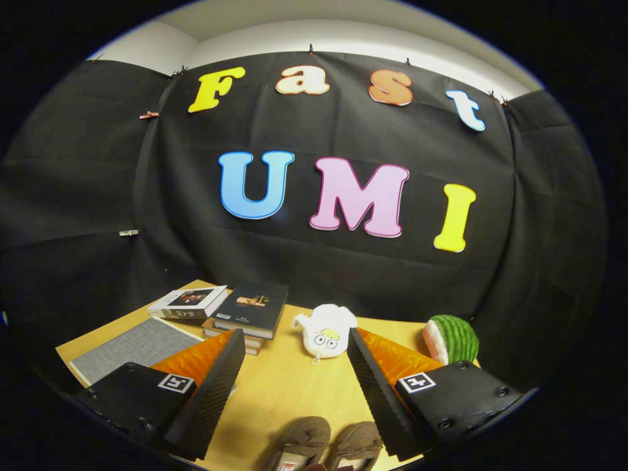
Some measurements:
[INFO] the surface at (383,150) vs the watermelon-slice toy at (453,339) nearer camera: watermelon-slice toy at (453,339)
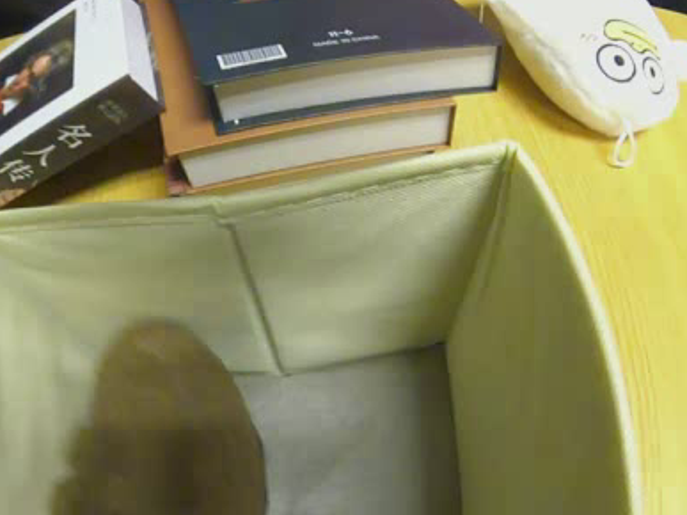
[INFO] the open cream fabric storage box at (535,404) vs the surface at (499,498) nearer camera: open cream fabric storage box at (535,404)
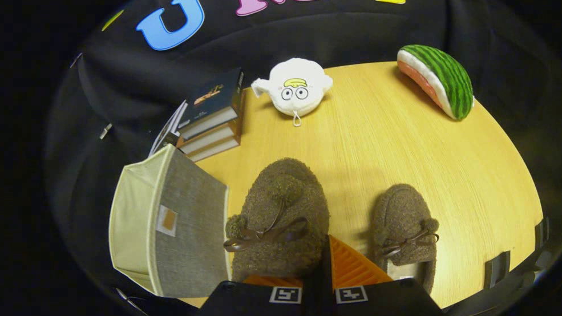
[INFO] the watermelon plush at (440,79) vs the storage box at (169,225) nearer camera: storage box
